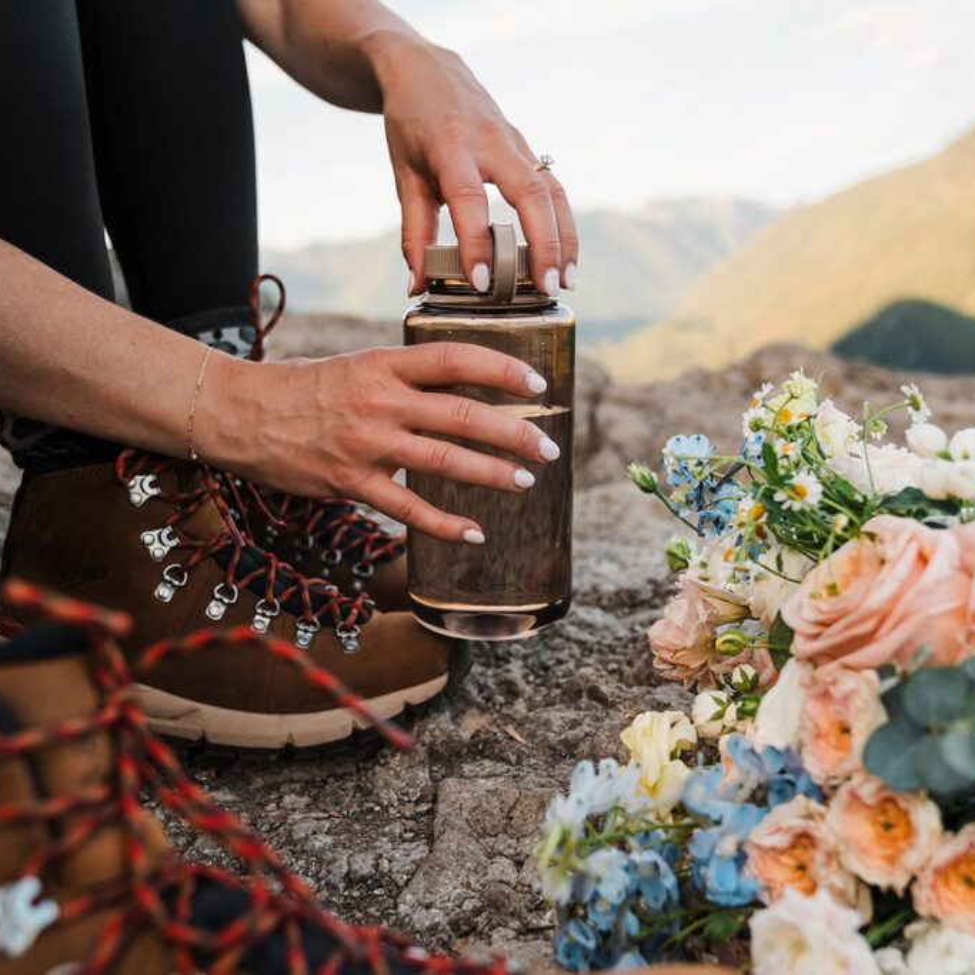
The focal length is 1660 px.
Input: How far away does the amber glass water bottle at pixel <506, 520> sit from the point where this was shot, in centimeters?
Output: It's roughly 88.0 centimeters from the lens.
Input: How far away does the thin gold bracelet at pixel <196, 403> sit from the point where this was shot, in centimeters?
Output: It's roughly 86.9 centimeters from the lens.
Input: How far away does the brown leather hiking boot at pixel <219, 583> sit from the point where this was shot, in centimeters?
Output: It's roughly 92.4 centimeters from the lens.
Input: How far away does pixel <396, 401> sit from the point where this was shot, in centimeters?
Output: It's roughly 83.3 centimeters from the lens.
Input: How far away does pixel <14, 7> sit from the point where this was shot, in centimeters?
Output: It's roughly 87.8 centimeters from the lens.
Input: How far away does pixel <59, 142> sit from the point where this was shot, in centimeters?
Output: It's roughly 90.0 centimeters from the lens.
